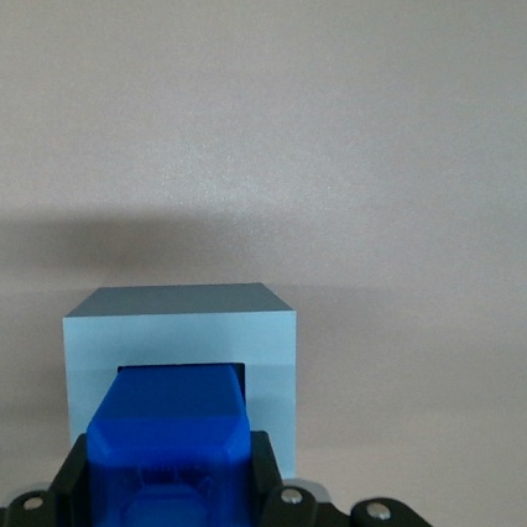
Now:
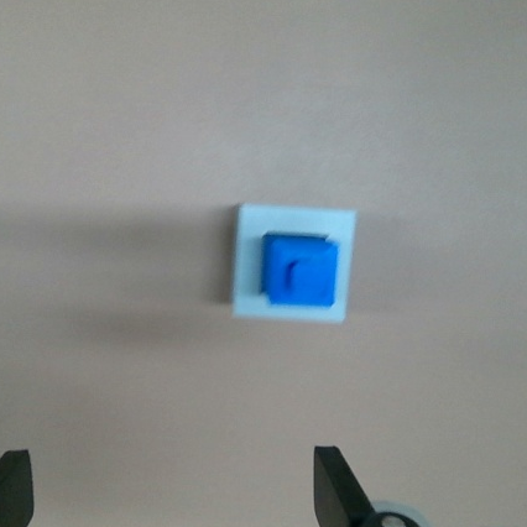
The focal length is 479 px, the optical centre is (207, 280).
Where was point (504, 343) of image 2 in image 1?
out of view
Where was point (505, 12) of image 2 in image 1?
out of view
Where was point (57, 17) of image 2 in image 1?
out of view
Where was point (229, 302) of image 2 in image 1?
hidden
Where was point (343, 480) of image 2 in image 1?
on the gripper
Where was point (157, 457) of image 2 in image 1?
out of view
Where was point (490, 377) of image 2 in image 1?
out of view
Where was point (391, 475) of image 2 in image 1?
out of view
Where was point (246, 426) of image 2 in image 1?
out of view
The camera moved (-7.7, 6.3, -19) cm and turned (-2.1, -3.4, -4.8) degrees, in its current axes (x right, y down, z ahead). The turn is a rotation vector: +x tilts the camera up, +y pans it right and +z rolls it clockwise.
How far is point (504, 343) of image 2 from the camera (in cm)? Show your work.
Same point in image 1: out of view, so can't triangulate
Depth by eye ≈ 47.1 cm
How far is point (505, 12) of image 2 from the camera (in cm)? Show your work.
Same point in image 1: out of view, so can't triangulate
Depth by eye ≈ 42.4 cm
